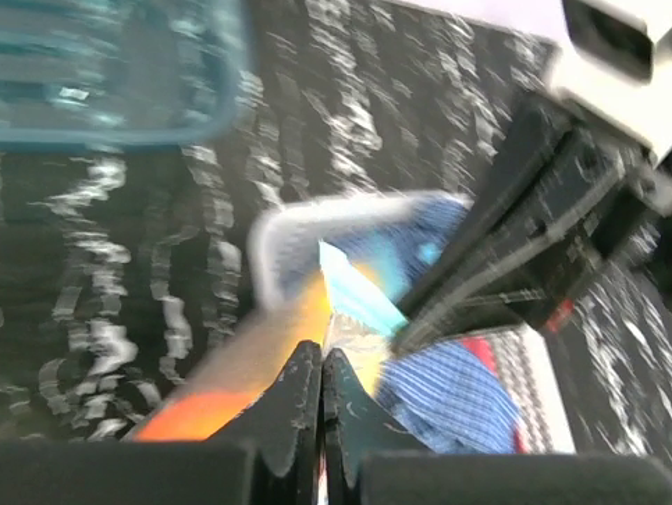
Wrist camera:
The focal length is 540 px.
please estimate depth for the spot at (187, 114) It's 521 mm away.
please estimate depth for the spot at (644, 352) It's 757 mm away.
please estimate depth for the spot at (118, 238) It's 455 mm away.
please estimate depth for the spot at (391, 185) It's 622 mm away.
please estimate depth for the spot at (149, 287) It's 454 mm away.
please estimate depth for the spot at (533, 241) It's 228 mm away.
